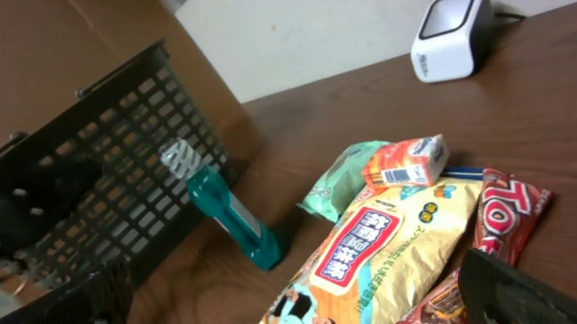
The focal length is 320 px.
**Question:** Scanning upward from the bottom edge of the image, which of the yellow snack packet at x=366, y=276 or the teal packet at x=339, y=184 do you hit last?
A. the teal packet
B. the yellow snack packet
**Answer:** A

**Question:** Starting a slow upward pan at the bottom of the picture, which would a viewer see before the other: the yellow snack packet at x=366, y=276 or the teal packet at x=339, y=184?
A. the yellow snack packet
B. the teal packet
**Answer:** A

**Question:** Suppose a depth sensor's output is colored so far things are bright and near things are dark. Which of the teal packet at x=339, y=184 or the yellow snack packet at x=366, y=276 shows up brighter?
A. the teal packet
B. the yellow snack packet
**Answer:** A

